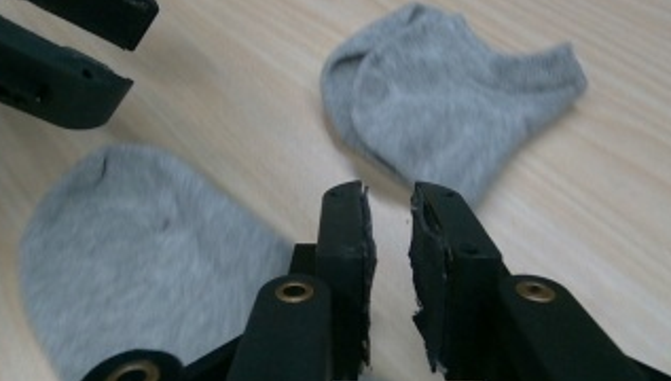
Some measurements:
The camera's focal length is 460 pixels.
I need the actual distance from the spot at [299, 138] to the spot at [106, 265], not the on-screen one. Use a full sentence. The vector from the spot at [299, 138] to the spot at [106, 265] has a length of 8.1 cm.
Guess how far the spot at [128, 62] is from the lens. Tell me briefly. The depth at the spot at [128, 62] is 20.4 cm.
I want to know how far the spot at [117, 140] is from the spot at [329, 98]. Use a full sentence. The actual distance between the spot at [117, 140] and the spot at [329, 98] is close to 8.5 cm.
